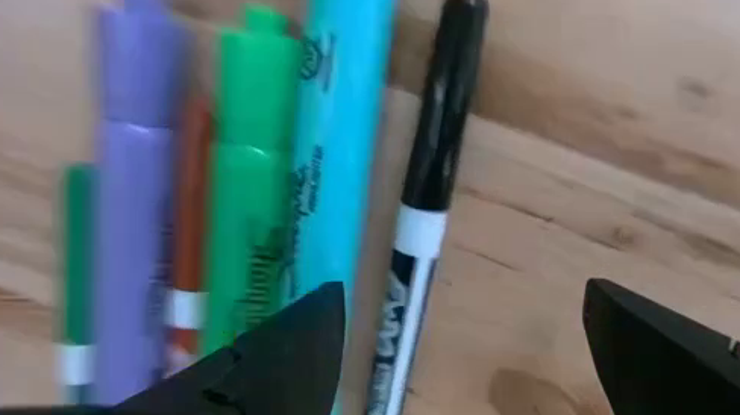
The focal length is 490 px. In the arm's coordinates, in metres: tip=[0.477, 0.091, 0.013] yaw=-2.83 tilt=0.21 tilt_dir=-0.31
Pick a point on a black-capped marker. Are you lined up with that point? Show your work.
Black-capped marker: at (414, 283)
Going straight down, the gripper lands at: (476, 273)
Offset right in the image ≈ -0.014 m
Offset up in the image ≈ 0.000 m
Image right, in the arm's axes = (cos(yaw), sin(yaw)) = (cos(-2.83), sin(-2.83)) = (-0.952, -0.307)
Image up, in the arm's axes = (-sin(yaw), cos(yaw)) = (0.307, -0.952)
Move = offset right · image right + offset up · image up = -0.014 · (-0.952, -0.307) + 0.000 · (0.307, -0.952) = (0.013, 0.004) m
Target = tip + move = (0.477, 0.091) + (0.013, 0.004) = (0.490, 0.095) m
Distance to move = √(0.013² + 0.004²) = 0.014 m
Lined up (within 0.02 m)? 0.014 < 0.02, so yes
